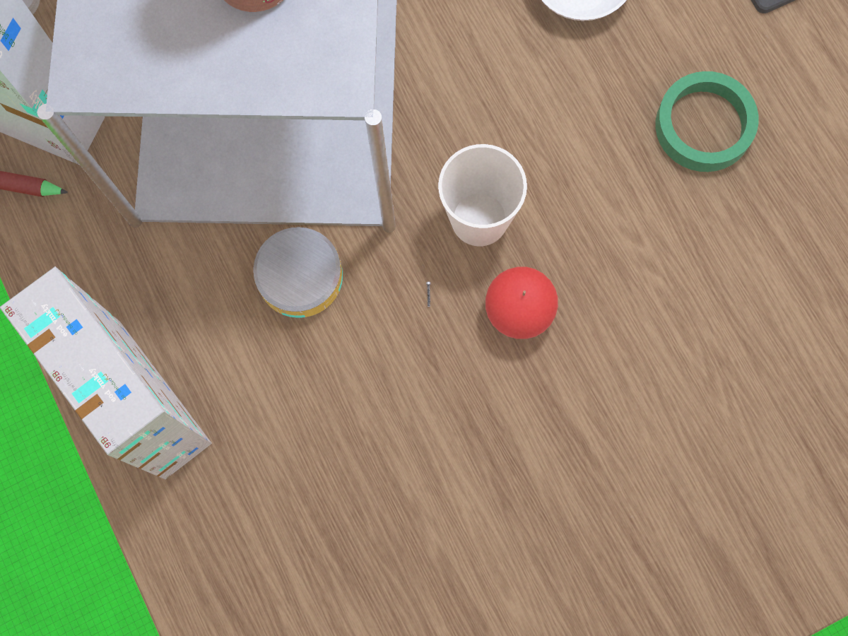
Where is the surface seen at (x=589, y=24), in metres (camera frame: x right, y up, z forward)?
(0.173, 0.307, 1.246)

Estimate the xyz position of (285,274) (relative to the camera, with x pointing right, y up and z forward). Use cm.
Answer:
(-13.4, 4.2, 115.3)

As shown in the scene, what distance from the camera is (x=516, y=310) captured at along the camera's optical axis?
3.653 feet

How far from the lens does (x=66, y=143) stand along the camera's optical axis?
0.979m

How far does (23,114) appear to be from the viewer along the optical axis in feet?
3.646

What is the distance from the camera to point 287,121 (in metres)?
1.219

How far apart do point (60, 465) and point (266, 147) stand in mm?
773

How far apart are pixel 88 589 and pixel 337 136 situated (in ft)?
2.834

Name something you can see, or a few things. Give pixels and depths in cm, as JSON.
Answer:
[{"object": "cup", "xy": [482, 192], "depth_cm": 119.8}]

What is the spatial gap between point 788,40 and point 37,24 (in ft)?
2.441

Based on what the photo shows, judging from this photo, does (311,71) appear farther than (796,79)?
No

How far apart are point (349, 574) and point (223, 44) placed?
0.499 m

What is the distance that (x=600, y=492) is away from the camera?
1135mm

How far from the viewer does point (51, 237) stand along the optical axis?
1202mm

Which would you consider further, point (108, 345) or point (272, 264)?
point (272, 264)

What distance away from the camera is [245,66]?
93.8 cm

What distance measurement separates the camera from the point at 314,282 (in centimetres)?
115.0
